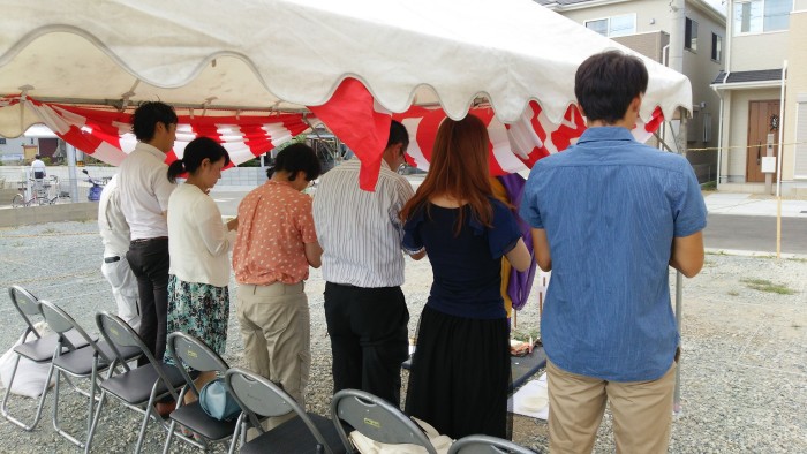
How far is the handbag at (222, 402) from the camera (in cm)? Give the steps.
Edges: (208, 383), (230, 421)
Actual size ≈ 18.2 cm
Apparent size = √((230 - 208)² + (421 - 383)²) = 44 px
Focal length ≈ 600 px
Depth = focal length × actual size / apparent size = 600 × 18.2 / 44 = 248.2 cm
